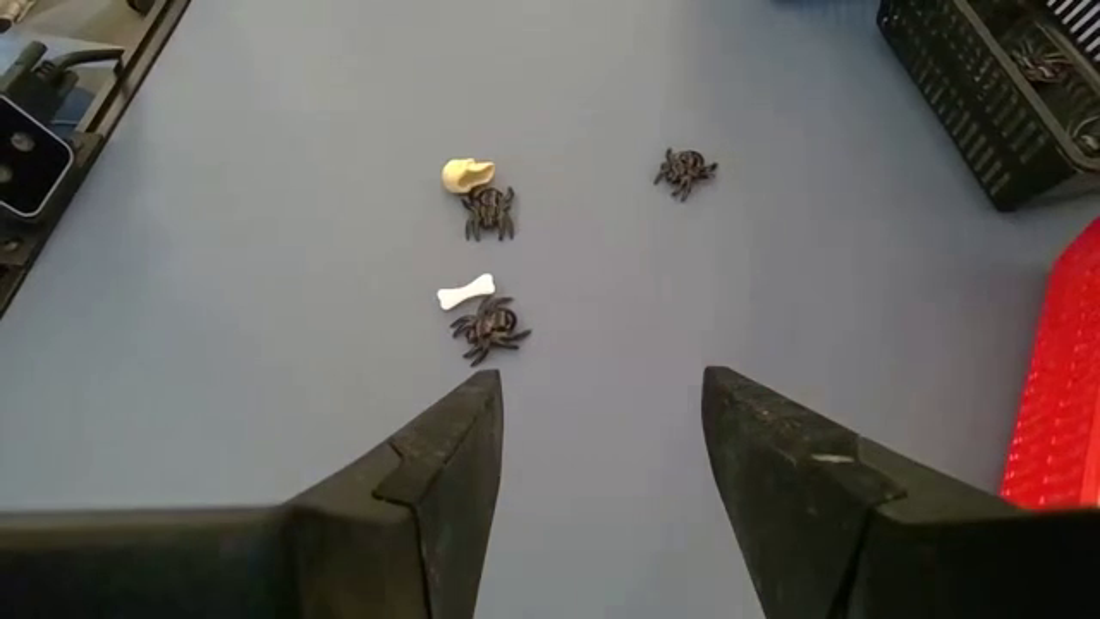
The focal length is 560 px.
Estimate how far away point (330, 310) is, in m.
0.249
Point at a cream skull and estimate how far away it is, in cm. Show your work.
Pixel: (466, 172)
Opposite edges: (440, 177), (494, 177)
Span in pixels = 494 - 440 = 54 px
Actual span ~ 2.5 cm
Depth = focal length * actual span / span in pixels = 560 * 2.5 / 54 = 25.9 cm
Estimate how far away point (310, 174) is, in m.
0.281
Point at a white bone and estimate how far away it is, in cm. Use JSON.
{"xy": [468, 293], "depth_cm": 24.6}
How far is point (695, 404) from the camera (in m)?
0.224
